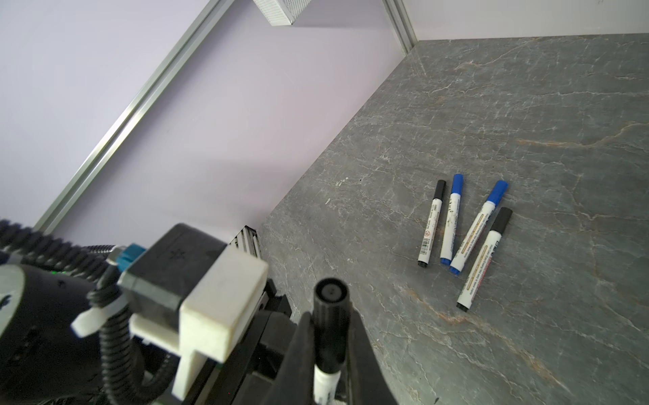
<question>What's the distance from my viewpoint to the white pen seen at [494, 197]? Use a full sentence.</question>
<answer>The estimated depth of the white pen seen at [494, 197] from the camera is 314 mm.</answer>
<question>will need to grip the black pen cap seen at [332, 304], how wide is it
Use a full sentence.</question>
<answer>Measured across, the black pen cap seen at [332, 304] comes to 13 mm.</answer>
